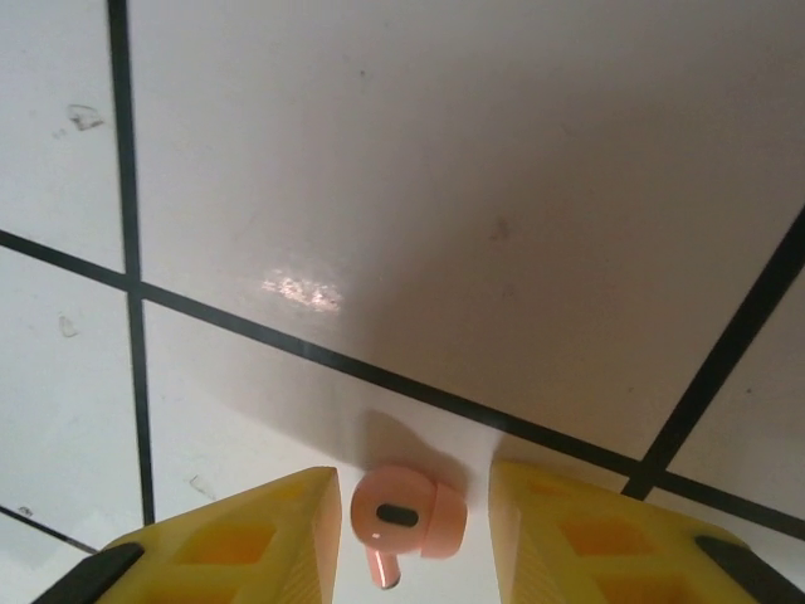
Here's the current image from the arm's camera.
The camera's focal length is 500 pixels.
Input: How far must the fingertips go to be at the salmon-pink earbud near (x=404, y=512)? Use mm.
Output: That's about 4 mm.
